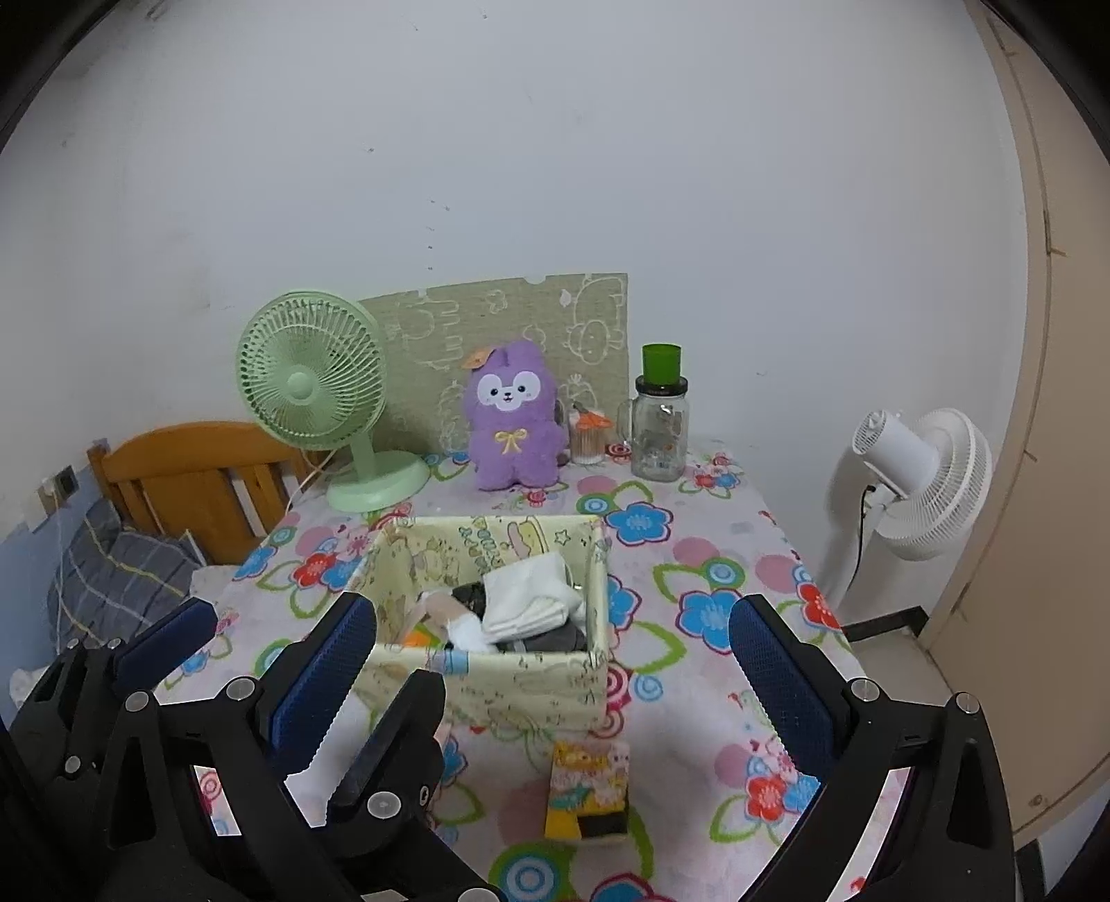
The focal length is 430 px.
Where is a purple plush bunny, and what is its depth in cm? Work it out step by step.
Location: (514, 424)
Endpoints: (469, 425), (556, 409)
Apparent size = √((556 − 469)² + (425 − 409)²) = 88 px
True size ≈ 12.8 cm
Distance = focal length × true size / apparent size = 430 × 12.8 / 88 = 62.5 cm
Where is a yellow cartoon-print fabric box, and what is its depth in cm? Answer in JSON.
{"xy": [528, 687], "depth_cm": 25.0}
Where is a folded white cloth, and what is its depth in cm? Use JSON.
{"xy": [531, 601], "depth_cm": 30.2}
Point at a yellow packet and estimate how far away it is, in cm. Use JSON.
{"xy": [590, 792], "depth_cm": 21.9}
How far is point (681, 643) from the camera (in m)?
0.349
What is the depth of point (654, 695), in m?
0.306
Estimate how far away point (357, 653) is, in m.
0.095
